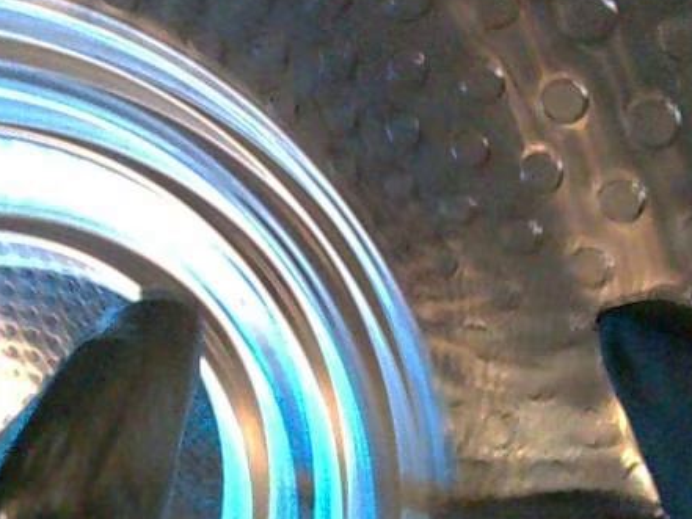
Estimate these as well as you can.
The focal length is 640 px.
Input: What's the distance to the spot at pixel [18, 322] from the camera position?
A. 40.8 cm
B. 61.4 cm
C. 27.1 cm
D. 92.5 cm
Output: A.
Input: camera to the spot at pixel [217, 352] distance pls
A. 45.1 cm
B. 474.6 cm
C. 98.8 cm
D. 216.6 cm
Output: A.
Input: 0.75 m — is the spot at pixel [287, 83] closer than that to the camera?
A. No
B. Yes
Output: B.
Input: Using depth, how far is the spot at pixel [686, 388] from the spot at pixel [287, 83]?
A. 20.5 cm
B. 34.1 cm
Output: B.
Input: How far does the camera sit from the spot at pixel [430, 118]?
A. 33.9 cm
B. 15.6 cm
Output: A.
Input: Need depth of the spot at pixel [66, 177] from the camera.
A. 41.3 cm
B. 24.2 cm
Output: A.
